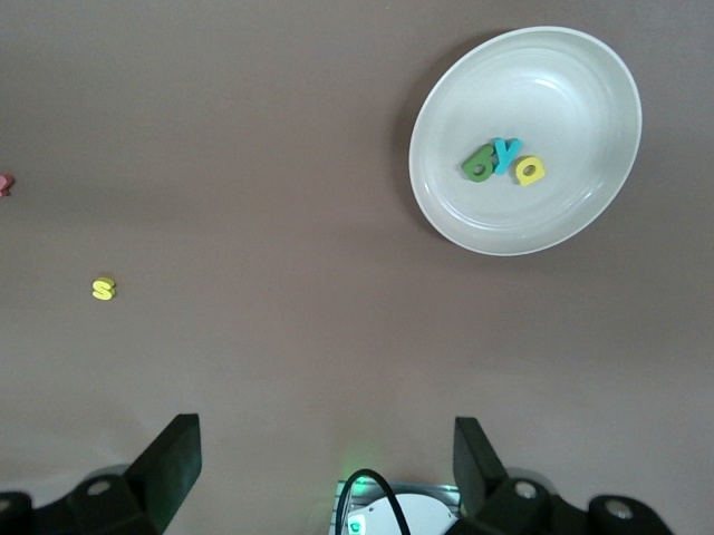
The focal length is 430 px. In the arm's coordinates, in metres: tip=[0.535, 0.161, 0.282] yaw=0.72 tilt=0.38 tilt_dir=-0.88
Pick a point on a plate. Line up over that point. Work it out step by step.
Plate: at (549, 88)
Where the gripper would land: (347, 188)
Offset right in the image ≈ 0.175 m
Offset up in the image ≈ 0.089 m
Image right, in the arm's axes = (cos(yaw), sin(yaw)) = (cos(0.72), sin(0.72)) = (0.752, 0.659)
Image up, in the arm's axes = (-sin(yaw), cos(yaw)) = (-0.659, 0.752)
Move = offset right * image right + offset up * image up = 0.175 * (0.752, 0.659) + 0.089 * (-0.659, 0.752) = (0.073, 0.182) m
Target = tip + move = (0.535, 0.161) + (0.073, 0.182) = (0.608, 0.343) m
Distance to move = sqrt(0.073^2 + 0.182^2) = 0.196 m
Lined up already (within 0.02 m)? 0.196 >= 0.02, so no
